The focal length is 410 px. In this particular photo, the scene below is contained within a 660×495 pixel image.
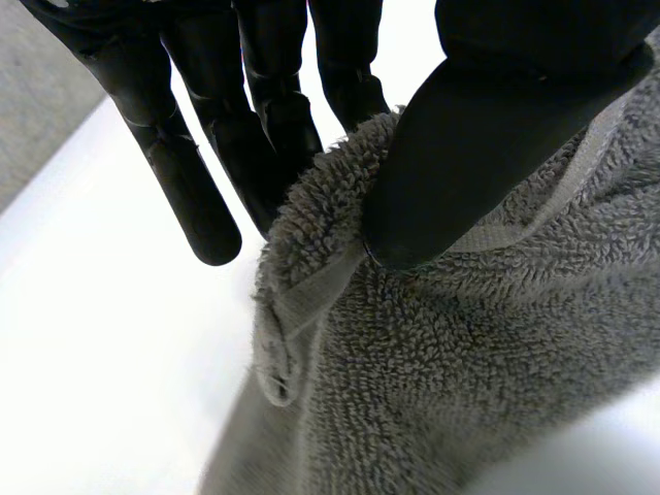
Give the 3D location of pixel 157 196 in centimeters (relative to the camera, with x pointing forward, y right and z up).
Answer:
(36.9, -15.9, 5.0)

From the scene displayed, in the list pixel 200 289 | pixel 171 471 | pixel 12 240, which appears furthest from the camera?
pixel 12 240

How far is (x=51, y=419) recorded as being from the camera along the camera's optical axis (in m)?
0.285

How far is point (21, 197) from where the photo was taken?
1.846ft

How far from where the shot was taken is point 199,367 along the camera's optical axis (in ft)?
0.792

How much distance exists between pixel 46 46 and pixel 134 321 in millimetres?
469

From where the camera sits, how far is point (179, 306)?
27.7 centimetres

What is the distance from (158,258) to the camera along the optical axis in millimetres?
319

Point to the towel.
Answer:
[454,352]

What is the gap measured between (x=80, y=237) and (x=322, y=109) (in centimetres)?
27.6

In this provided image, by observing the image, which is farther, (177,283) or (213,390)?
(177,283)

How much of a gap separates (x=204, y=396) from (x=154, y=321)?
0.270 feet

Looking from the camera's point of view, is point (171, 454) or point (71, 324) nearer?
point (171, 454)

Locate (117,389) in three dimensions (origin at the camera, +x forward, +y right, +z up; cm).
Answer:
(26.6, -14.2, -9.2)

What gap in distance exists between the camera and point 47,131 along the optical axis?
571 millimetres

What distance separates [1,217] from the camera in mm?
562

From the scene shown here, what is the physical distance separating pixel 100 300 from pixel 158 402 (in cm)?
13.1

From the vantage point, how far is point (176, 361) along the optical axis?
0.829ft
